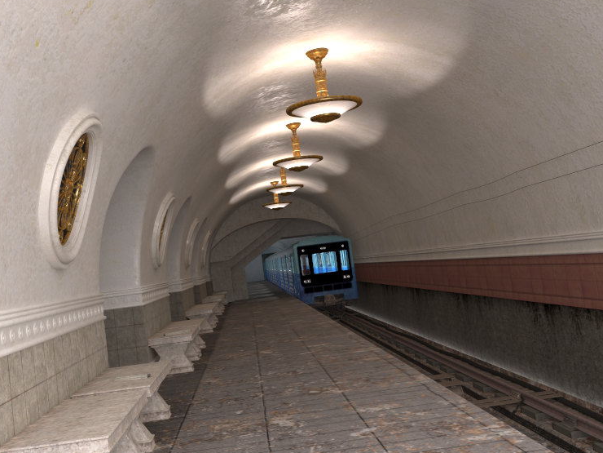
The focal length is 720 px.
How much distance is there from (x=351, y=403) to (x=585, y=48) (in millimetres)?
4035

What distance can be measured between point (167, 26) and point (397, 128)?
7.62 meters

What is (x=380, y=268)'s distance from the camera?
22.6 metres

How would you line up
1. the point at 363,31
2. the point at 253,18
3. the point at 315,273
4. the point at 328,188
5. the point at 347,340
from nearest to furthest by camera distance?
the point at 253,18
the point at 363,31
the point at 347,340
the point at 328,188
the point at 315,273

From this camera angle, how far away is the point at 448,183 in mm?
13332

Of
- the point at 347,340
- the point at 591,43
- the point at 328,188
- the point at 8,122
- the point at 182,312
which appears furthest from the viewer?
the point at 328,188

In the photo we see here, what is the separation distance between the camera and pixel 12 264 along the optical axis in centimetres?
443

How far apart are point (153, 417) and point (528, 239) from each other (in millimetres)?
6261

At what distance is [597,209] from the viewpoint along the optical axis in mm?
8459

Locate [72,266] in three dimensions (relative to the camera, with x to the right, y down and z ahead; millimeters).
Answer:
(-1907, 332, 5960)

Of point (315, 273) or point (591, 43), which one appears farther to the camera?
point (315, 273)

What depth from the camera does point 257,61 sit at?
29.8ft

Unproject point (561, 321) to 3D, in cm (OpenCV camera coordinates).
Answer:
(359, 131, 1015)

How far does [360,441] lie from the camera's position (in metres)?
5.13

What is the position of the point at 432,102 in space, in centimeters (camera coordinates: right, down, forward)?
(196, -186, 1086)

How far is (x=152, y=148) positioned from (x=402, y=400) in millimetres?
4233

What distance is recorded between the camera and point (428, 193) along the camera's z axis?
14.9 metres

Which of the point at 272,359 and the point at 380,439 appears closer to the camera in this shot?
the point at 380,439

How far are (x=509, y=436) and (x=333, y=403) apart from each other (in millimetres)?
2057

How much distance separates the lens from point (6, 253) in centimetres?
432

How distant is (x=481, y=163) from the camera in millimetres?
11327

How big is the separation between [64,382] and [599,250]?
243 inches

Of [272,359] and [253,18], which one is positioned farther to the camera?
[272,359]
